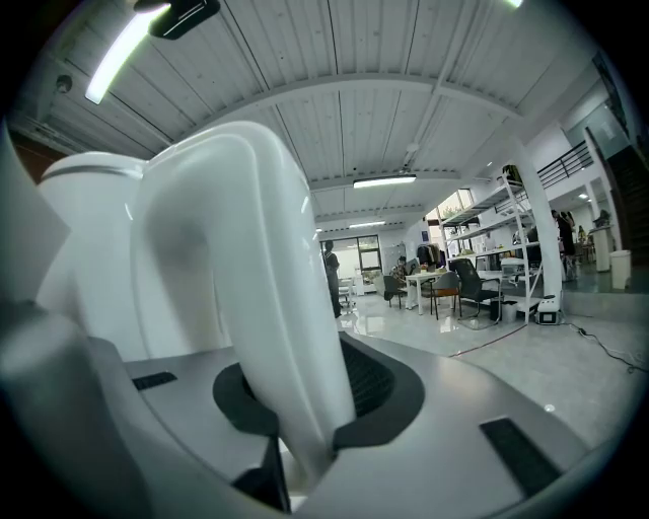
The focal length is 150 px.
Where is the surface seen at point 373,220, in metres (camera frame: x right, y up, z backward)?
(1.616, 1.188, -4.649)

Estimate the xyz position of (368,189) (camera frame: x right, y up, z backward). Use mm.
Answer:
(1107, 1666, -3434)

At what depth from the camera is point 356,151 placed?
224.8 centimetres

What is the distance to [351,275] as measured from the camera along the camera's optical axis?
495.7 centimetres

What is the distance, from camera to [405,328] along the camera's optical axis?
217.6 centimetres

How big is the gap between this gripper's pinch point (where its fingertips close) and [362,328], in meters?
2.819

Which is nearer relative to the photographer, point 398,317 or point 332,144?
point 332,144

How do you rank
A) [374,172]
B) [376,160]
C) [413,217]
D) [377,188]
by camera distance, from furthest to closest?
1. [413,217]
2. [377,188]
3. [374,172]
4. [376,160]

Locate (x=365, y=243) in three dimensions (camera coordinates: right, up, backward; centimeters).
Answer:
(140.2, 46.0, -489.5)

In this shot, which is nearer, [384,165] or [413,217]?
[384,165]

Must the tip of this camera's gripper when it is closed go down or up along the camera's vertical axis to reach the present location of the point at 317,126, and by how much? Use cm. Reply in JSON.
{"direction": "up", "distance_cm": 186.9}

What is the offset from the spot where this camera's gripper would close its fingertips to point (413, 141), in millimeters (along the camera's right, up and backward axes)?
(1498, 1976, -1835)

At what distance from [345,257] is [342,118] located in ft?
12.828

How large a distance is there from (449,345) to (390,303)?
2.567m

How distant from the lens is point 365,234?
4.894 m

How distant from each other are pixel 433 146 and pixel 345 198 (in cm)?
230.2

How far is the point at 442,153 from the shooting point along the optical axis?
2112 mm

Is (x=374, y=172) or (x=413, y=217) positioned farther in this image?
(x=413, y=217)

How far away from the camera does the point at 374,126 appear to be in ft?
5.671

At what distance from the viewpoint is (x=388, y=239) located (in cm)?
472.4

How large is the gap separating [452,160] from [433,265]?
3631 millimetres

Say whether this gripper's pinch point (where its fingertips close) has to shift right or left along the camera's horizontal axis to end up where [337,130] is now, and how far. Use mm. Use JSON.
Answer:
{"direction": "right", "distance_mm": 212}

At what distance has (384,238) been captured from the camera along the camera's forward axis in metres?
4.744

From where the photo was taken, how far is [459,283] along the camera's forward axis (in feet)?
6.451

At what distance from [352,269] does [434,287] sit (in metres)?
2.858

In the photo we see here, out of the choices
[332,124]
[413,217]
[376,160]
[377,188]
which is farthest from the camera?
[413,217]

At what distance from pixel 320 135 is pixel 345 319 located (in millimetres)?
3474
